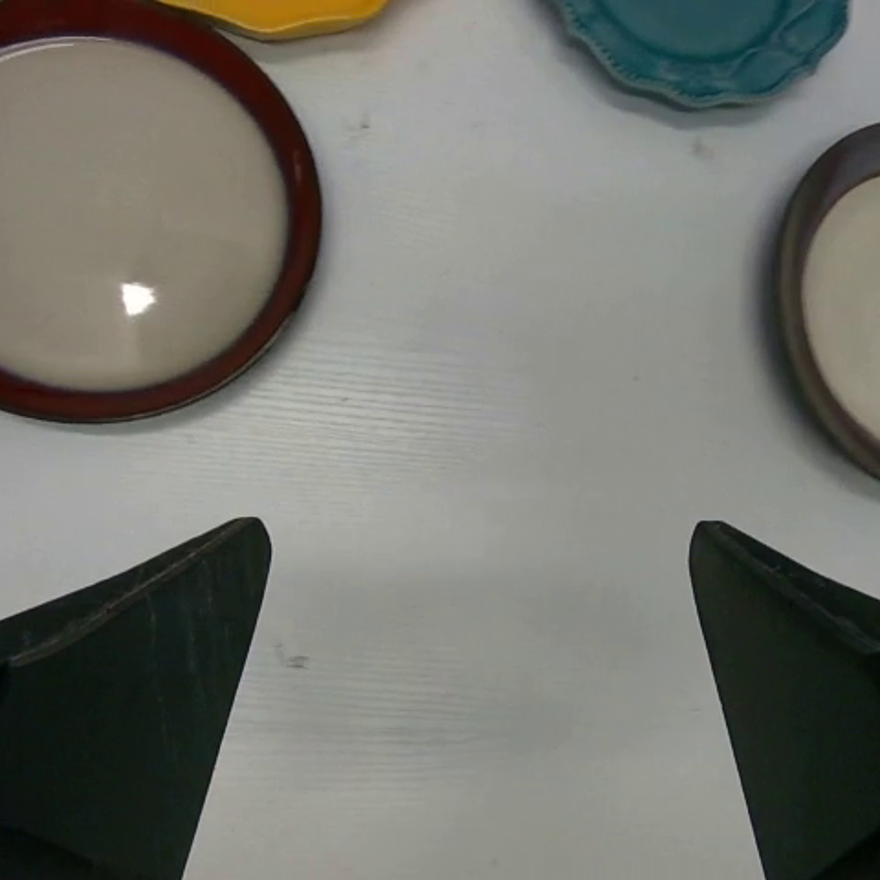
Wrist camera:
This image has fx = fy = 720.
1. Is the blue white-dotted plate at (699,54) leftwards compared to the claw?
No.
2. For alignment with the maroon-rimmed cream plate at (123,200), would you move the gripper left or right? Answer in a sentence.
Measured against the claw, the maroon-rimmed cream plate at (123,200) lies left.
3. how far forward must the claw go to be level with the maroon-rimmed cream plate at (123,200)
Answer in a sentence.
The axial distance from the jaws to the maroon-rimmed cream plate at (123,200) is 22.2 centimetres.
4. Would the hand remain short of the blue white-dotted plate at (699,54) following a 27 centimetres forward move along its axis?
Yes.
